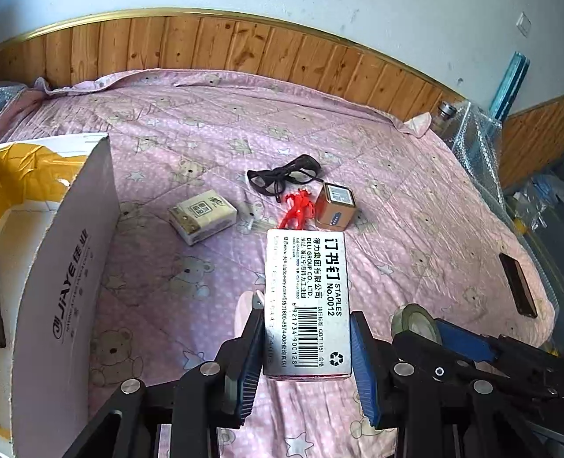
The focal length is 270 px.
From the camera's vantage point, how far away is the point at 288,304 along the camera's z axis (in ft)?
0.367

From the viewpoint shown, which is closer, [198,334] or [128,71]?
[198,334]

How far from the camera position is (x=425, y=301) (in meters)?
0.350

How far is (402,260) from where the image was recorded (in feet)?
1.315

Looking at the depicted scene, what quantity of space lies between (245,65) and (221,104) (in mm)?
151

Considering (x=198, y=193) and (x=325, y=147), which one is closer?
(x=198, y=193)

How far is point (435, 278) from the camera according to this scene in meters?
0.388

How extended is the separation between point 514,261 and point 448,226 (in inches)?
9.74

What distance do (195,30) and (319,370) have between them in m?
0.749

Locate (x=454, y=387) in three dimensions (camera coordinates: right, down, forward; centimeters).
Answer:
(5.3, 4.9, 6.1)

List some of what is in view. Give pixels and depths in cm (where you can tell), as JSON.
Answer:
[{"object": "pink bed", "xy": [417, 222], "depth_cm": 48.4}, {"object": "dark bar", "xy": [517, 284], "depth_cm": 44.6}, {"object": "red toy", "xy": [298, 209], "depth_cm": 39.5}, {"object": "tin", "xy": [336, 205], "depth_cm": 37.3}, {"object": "open white box", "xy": [64, 301]}, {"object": "small carton", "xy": [202, 215], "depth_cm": 32.5}]

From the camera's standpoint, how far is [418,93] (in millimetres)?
785

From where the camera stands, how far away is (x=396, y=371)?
7.0cm

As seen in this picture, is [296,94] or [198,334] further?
[296,94]

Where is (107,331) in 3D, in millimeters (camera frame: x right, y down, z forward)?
(-181, 100, 221)

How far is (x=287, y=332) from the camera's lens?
106 mm

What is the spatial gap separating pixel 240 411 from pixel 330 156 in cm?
53.8

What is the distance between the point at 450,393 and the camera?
0.195ft
